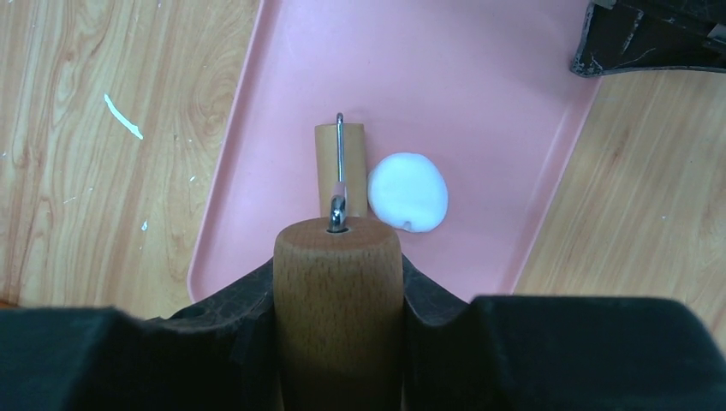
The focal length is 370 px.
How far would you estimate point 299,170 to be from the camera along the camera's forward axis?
24.7 cm

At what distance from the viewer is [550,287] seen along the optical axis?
282 millimetres

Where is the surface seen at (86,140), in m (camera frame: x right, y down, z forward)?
(-0.175, -0.040, 0.233)

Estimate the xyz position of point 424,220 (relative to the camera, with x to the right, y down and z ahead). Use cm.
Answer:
(4.2, 1.1, 23.7)

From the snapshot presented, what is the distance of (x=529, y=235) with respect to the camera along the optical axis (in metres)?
0.271

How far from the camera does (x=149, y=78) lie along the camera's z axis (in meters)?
0.229

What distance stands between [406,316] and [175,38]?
8.95 inches

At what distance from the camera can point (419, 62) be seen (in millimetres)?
240

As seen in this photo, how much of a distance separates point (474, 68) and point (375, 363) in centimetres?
21.7

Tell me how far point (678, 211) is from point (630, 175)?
0.172ft

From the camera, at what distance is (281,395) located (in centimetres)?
9.0

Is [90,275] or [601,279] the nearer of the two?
[90,275]

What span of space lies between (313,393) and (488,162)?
0.213 meters

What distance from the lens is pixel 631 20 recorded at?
187mm

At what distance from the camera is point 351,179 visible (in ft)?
0.741

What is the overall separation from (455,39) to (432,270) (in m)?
0.159

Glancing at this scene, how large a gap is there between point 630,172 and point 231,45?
0.294 metres

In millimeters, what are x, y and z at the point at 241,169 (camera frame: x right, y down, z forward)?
(-78, -22, 244)

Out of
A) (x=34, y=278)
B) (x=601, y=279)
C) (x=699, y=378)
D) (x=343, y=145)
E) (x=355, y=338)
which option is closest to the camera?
(x=699, y=378)

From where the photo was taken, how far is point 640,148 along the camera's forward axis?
0.267 m

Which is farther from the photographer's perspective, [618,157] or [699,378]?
[618,157]

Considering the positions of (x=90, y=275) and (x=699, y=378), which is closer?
(x=699, y=378)

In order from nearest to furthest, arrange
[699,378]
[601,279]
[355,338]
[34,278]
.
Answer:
[699,378], [355,338], [34,278], [601,279]
